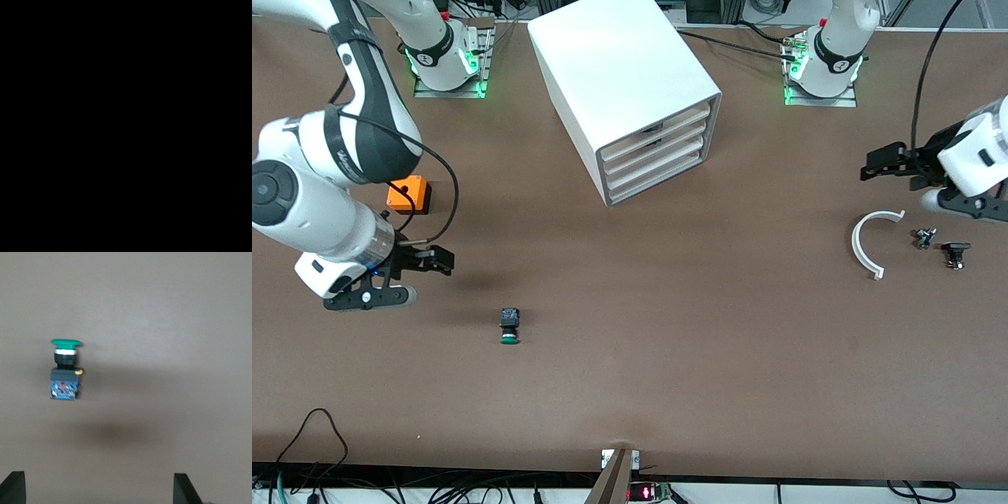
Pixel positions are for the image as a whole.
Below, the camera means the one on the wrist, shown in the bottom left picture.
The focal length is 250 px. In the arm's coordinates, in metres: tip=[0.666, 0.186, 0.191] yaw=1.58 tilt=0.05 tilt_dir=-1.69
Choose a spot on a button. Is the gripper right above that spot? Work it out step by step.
Button: pixel (64, 370)
Spot straight below the gripper: (116, 413)
Error right in the picture ≈ -0.065 m
Error up in the picture ≈ 0.064 m
Picture right, in the arm's axes = (cos(yaw), sin(yaw)) = (cos(1.58), sin(1.58)) = (-0.009, 1.000)
Picture up, in the arm's axes = (-sin(yaw), cos(yaw)) = (-1.000, -0.009)
Move = error right × picture right + error up × picture up = -0.065 × (-0.009, 1.000) + 0.064 × (-1.000, -0.009) = (-0.063, -0.066) m
Target = tip + move = (0.666, 0.186) + (-0.063, -0.066) = (0.603, 0.120) m
Length of the move = √((-0.063)² + (-0.066)²) = 0.091 m
Lined up (within 0.02 m)? 0.091 ≥ 0.02, so no
